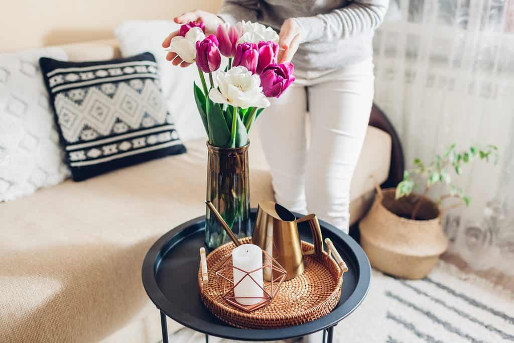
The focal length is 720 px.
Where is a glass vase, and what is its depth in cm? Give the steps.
Position in the image: (228, 193)
Edges: (226, 241), (230, 148)
Apparent size = sqrt((230 - 226)**2 + (241 - 148)**2) = 93 px
Physical size ~ 21.0 cm
Depth = focal length * physical size / apparent size = 720 * 21.0 / 93 = 162.6 cm
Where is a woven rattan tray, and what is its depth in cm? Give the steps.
Position in the image: (288, 297)
Edges: (202, 297), (341, 288)
Apparent size = sqrt((341 - 202)**2 + (297 - 288)**2) = 139 px
Physical size ~ 28.9 cm
Depth = focal length * physical size / apparent size = 720 * 28.9 / 139 = 149.7 cm
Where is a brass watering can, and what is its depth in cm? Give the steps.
Position in the image: (279, 236)
Edges: (208, 201), (320, 254)
Apparent size = sqrt((320 - 208)**2 + (254 - 201)**2) = 124 px
Physical size ~ 26.4 cm
Depth = focal length * physical size / apparent size = 720 * 26.4 / 124 = 153.3 cm
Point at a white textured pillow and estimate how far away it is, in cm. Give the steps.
Position in the image: (168, 72)
Edges: (135, 20), (202, 136)
Apparent size = sqrt((202 - 135)**2 + (136 - 20)**2) = 134 px
Physical size ~ 46.3 cm
Depth = focal length * physical size / apparent size = 720 * 46.3 / 134 = 248.8 cm
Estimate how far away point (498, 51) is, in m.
2.234
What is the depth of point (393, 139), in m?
2.613
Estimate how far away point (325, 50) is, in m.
1.833
